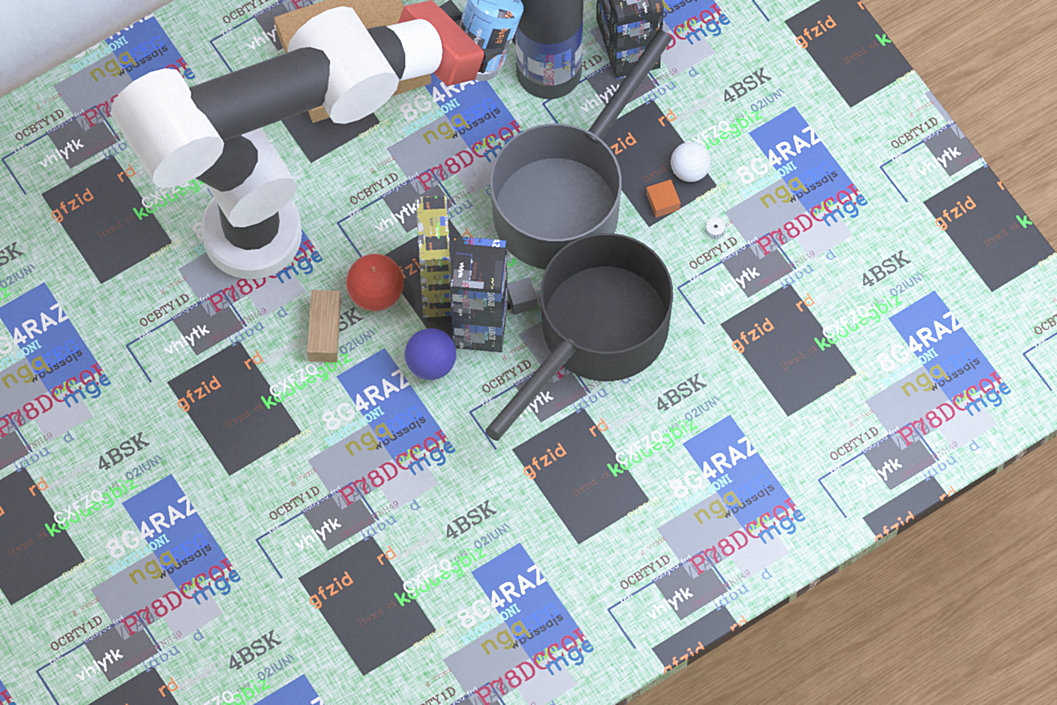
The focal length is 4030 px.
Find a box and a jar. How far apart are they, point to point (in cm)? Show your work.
Box: at (479, 294), depth ≈ 505.2 cm
Jar: at (491, 28), depth ≈ 510.7 cm
Offset in the image plane ≈ 33.8 cm
Depth offset = 510.7 - 505.2 = 5.5 cm
Distance = √(offset in the image plane² + depth offset²) = √(33.8² + 5.5²) = 34.2 cm
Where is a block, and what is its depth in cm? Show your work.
Location: (324, 326)
Edges: (322, 362), (326, 291)
Span in pixels = √((326 - 322)² + (362 - 291)²) = 71 px
True span ≈ 9.5 cm
Depth = focal length × true span / span in pixels = 4030 × 9.5 / 71 = 539.2 cm
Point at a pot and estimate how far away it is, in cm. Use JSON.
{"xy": [563, 177], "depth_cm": 531.0}
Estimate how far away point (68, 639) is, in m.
5.06
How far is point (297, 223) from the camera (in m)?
5.25
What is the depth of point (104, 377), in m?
5.20
